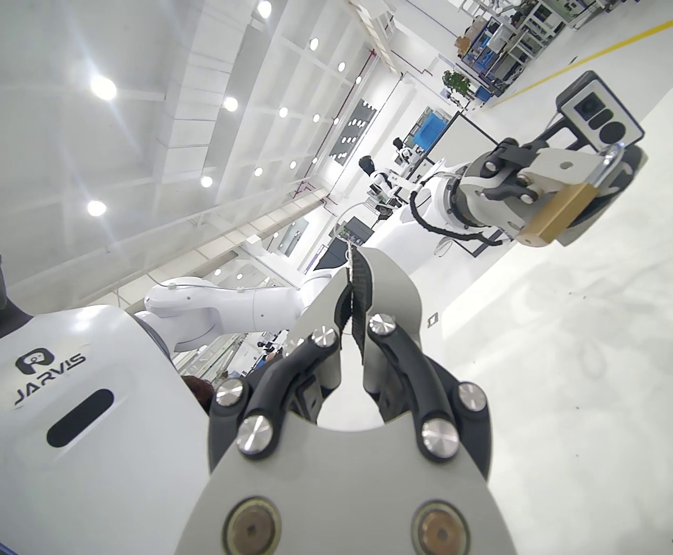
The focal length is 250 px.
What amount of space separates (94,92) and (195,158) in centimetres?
146.4

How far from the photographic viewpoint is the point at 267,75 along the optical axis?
3.82 m

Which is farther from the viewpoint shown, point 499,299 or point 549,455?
point 499,299

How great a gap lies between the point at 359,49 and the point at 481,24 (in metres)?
2.35

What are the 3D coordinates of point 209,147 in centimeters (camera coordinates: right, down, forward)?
(-200.0, -174.7, 375.2)

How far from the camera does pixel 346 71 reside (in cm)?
543.7

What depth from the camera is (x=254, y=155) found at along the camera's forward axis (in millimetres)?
4660

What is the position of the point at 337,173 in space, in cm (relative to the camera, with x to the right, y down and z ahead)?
(-3.9, -215.1, 613.7)

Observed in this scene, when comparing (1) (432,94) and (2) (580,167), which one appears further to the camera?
(1) (432,94)

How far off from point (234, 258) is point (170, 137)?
279.4cm

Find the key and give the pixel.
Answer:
(347,257)

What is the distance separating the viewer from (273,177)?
557.9cm

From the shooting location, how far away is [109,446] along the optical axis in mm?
241

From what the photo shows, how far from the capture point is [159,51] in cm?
240.7

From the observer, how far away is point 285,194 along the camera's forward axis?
6214 millimetres

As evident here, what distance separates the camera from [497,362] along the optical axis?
0.36m

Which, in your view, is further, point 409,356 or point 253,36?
point 253,36

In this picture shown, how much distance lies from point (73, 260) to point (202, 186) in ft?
6.59
